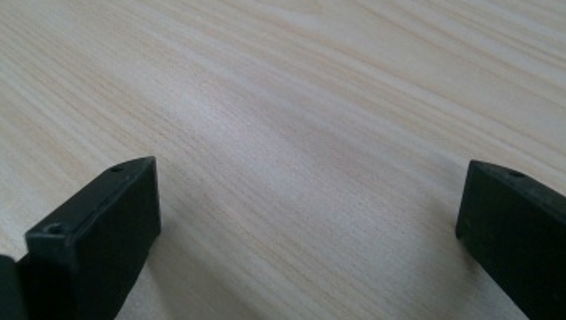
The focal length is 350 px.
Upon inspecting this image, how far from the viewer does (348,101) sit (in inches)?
4.85

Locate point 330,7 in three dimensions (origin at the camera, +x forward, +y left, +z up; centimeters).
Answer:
(14.4, -2.0, 6.5)

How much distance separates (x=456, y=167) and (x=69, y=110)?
0.435ft

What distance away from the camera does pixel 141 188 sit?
0.247 feet

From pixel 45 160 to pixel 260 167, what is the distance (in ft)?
0.23

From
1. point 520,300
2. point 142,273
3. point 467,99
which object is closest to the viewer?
point 520,300

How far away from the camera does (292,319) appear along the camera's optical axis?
93mm

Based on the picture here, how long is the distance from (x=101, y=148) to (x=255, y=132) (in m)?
0.05

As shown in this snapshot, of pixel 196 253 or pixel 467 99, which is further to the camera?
pixel 467 99

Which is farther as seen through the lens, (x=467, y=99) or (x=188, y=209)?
(x=467, y=99)

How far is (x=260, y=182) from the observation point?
10.9 centimetres

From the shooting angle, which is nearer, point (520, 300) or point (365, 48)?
point (520, 300)

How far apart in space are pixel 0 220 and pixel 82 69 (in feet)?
0.19

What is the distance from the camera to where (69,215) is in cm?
5.8

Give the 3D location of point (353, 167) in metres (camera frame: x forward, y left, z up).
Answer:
(0.112, -0.022, -0.002)

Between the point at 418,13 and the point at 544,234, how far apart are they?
10.9 centimetres

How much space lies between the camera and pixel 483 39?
5.42 inches

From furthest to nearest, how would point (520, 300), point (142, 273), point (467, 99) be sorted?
point (467, 99), point (142, 273), point (520, 300)

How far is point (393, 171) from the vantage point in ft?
0.37

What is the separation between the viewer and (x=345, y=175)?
111 millimetres

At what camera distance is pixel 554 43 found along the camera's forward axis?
0.449 feet

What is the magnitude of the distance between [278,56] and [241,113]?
0.03 meters

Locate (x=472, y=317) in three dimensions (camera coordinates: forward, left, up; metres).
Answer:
(0.094, -0.050, -0.042)
